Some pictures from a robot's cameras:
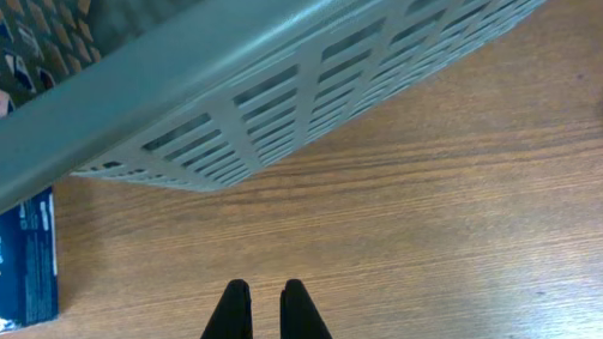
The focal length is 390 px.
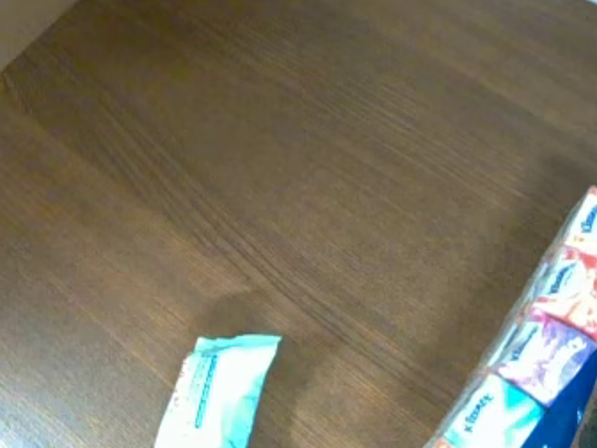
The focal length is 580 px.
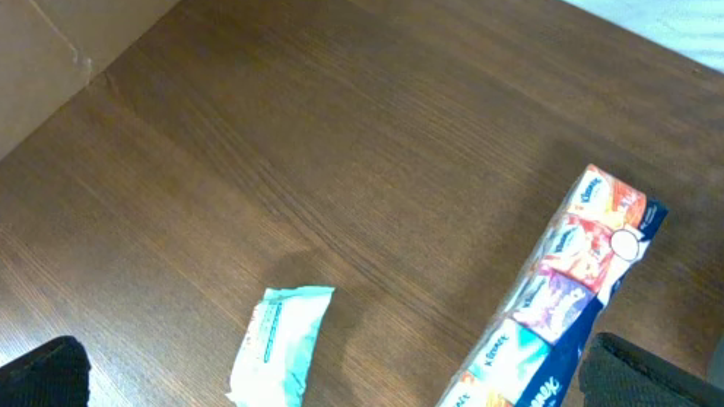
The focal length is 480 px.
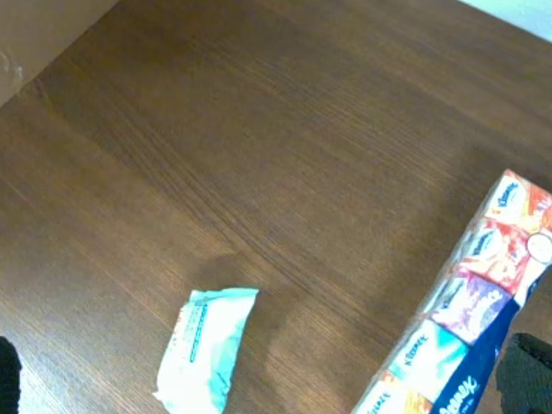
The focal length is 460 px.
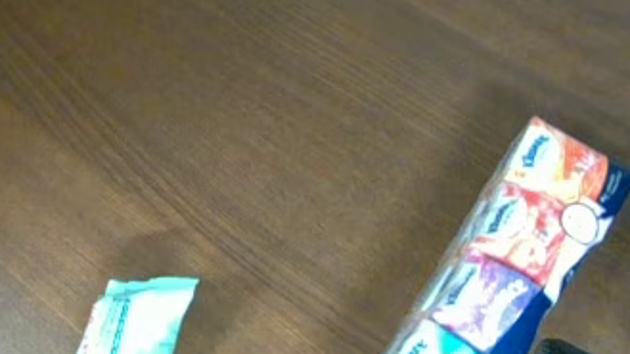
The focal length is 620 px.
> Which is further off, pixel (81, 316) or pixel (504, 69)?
Pixel (504, 69).
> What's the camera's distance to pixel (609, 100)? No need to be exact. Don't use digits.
Fifty-two centimetres.
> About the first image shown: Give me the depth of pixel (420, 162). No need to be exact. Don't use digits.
Thirty-five centimetres.
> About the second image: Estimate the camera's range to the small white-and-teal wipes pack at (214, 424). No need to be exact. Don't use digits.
Thirty-nine centimetres.
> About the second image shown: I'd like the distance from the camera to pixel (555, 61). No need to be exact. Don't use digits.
Fifty-four centimetres.
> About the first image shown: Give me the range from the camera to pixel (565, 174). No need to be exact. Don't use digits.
Thirty-five centimetres.
